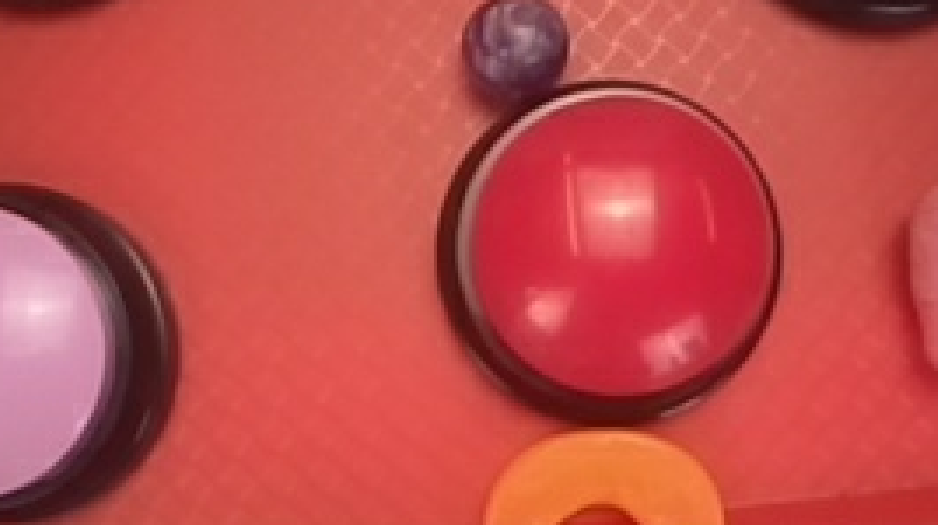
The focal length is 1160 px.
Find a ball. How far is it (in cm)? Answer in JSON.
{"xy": [512, 43], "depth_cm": 27.7}
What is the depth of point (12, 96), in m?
0.298
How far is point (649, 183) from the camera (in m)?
0.269
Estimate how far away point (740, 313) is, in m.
0.278
